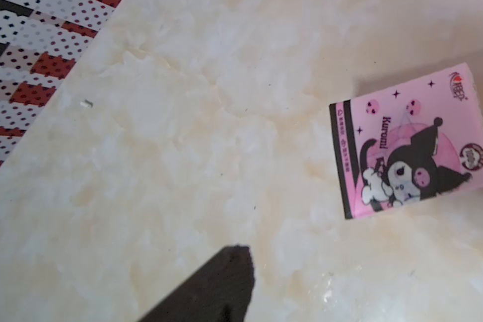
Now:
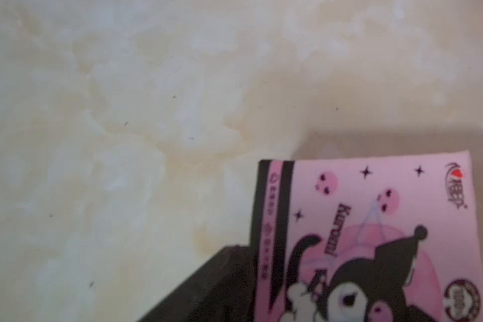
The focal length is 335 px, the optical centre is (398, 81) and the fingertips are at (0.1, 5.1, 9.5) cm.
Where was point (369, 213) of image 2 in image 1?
[402, 118]
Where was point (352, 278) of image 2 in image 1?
[400, 158]
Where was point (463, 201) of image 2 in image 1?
[464, 95]
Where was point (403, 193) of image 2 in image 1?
[423, 100]
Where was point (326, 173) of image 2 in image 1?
[371, 101]
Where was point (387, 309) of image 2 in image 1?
[425, 172]
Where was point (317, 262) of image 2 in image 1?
[376, 154]
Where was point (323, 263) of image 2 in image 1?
[380, 154]
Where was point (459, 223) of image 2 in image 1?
[464, 110]
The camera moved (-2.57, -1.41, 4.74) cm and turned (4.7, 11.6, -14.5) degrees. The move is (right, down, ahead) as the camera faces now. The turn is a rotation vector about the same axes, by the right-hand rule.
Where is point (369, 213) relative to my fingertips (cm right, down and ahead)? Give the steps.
Match in image 1: (402, 118)
Lens distortion: small
With the camera's turn undone = (402, 118) rotated by (-4.7, -11.6, 14.5) degrees = (320, 138)
Disparity in y = 138 - 213 = -75 px
Pixels from centre = 138 - 81 = 57 px
Depth = (focal length · move down - pixels from centre · move ahead) / disparity = (335 · (-1.41) - 57 · 4.74) / (-75) = (-472.35 - 270.18) / (-75) = -742.53 / (-75) = 9.9 cm
Right of the camera ≈ -0.9 cm
Down from the camera ≈ 3.7 cm
Offset = (right, down, depth) - fingertips = (-0.9, 3.7, 9.9) - (0.1, 5.1, 9.5) = (-1.0, -1.4, 0.4) cm
Between the fingers? maybe
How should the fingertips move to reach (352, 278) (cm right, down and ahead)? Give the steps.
Match in image 1: (400, 158)
Lens distortion: small
With the camera's turn undone = (400, 158) rotated by (-4.7, -11.6, 14.5) degrees = (307, 179)
Disparity in y = 179 - 278 = -99 px
Pixels from centre = 179 - 81 = 98 px
Depth = (focal length · move down - pixels from centre · move ahead) / disparity = (335 · (-1.41) - 98 · 4.74) / (-99) = (-472.35 - 464.52) / (-99) = -936.87 / (-99) = 9.5 cm
Right of the camera ≈ -1.3 cm
Down from the camera ≈ 5.2 cm
Offset = (right, down, depth) - fingertips = (-1.3, 5.2, 9.5) - (0.1, 5.1, 9.5) = (-1.4, 0.1, 0.0) cm
Between the fingers? yes
